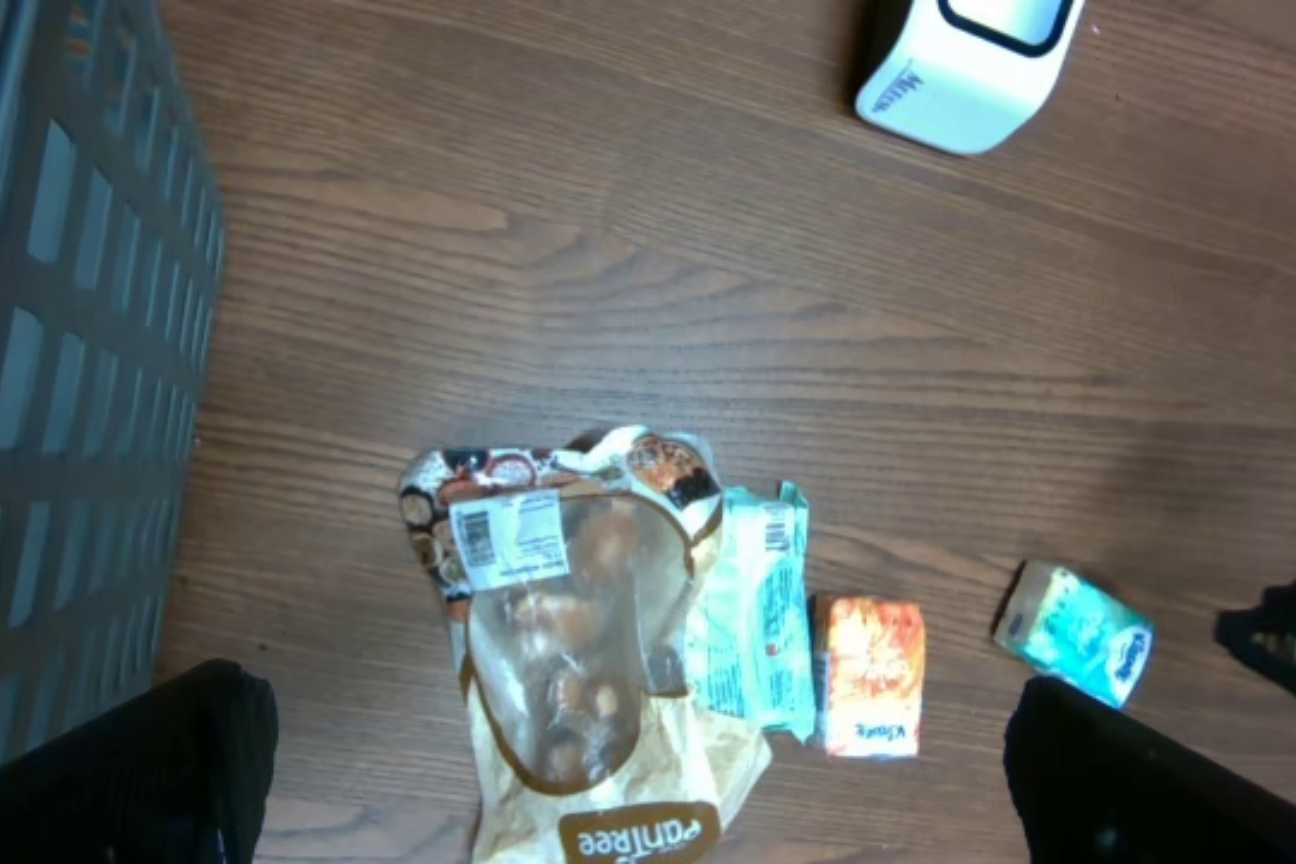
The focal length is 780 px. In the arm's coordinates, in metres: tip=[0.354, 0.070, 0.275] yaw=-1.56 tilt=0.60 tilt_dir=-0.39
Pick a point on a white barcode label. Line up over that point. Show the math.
White barcode label: at (505, 529)
Spot straight below the gripper: (479, 562)
Offset right in the picture ≈ 0.010 m
Offset up in the picture ≈ 0.015 m
Picture right, in the arm's axes = (cos(yaw), sin(yaw)) = (cos(-1.56), sin(-1.56)) = (0.011, -1.000)
Picture up, in the arm's axes = (-sin(yaw), cos(yaw)) = (1.000, 0.011)
Move = offset right × picture right + offset up × picture up = 0.010 × (0.011, -1.000) + 0.015 × (1.000, 0.011) = (0.015, -0.010) m
Goal = tip + move = (0.354, 0.070) + (0.015, -0.010) = (0.369, 0.060) m
Length of the move = √(0.015² + (-0.010)²) = 0.018 m
Lined up to begin with (within 0.02 m)? 0.018 < 0.02, so yes
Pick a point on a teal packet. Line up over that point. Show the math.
Teal packet: at (1081, 637)
Spot straight below the gripper: (479, 562)
Offset right in the picture ≈ 0.310 m
Offset up in the picture ≈ -0.040 m
Picture right, in the arm's axes = (cos(yaw), sin(yaw)) = (cos(-1.56), sin(-1.56)) = (0.011, -1.000)
Picture up, in the arm's axes = (-sin(yaw), cos(yaw)) = (1.000, 0.011)
Move = offset right × picture right + offset up × picture up = 0.310 × (0.011, -1.000) + (-0.040) × (1.000, 0.011) = (-0.037, -0.310) m
Goal = tip + move = (0.354, 0.070) + (-0.037, -0.310) = (0.317, -0.240) m
Length of the move = √((-0.037)² + (-0.310)²) = 0.312 m
Lined up to begin with (within 0.02 m)? 0.312 ≥ 0.02, so no
